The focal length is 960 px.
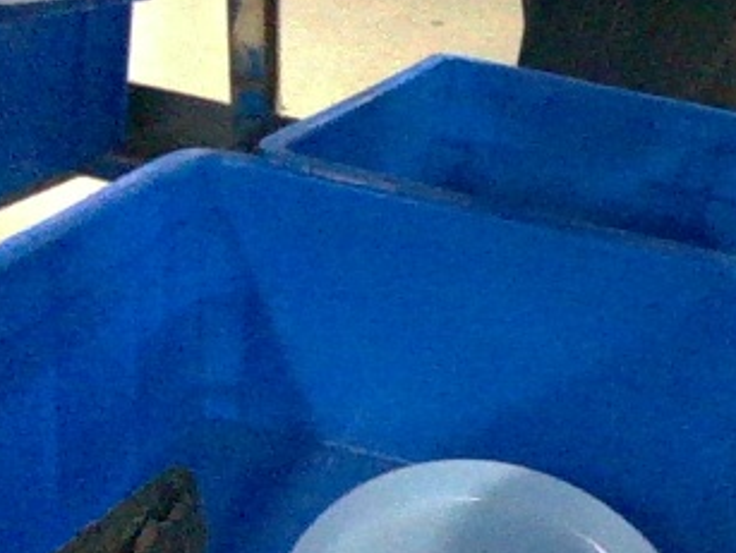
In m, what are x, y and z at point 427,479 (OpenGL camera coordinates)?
(0.030, -0.103, -0.484)

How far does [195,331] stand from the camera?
544 millimetres

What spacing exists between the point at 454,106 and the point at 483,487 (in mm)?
521

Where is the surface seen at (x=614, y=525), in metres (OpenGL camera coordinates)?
(0.123, -0.126, -0.471)

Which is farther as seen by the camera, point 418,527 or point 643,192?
point 643,192

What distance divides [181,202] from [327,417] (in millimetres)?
149

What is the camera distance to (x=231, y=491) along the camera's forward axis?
519 mm

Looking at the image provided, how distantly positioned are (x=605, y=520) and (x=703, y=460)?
0.066 m

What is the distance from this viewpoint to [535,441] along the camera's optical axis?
531 millimetres

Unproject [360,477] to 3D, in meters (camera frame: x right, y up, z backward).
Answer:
(-0.003, -0.112, -0.539)

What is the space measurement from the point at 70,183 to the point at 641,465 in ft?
2.357

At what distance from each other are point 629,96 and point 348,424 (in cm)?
49.7

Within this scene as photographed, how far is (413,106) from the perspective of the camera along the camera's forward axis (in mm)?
835

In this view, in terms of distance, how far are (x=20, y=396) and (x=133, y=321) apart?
0.083 metres

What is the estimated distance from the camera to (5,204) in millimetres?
881

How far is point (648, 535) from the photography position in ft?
1.702

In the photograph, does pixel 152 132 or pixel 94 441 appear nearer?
pixel 94 441

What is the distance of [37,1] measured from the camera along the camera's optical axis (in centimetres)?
87.0

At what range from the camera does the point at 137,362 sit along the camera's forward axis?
1.616 ft

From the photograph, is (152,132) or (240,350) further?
(152,132)

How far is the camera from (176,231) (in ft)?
1.649
